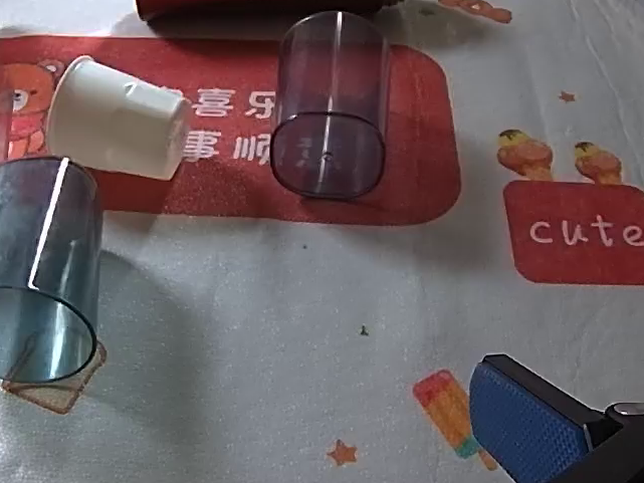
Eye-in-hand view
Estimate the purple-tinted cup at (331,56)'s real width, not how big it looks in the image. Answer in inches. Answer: around 2.3 inches
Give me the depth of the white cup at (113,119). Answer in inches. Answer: around 15.9 inches
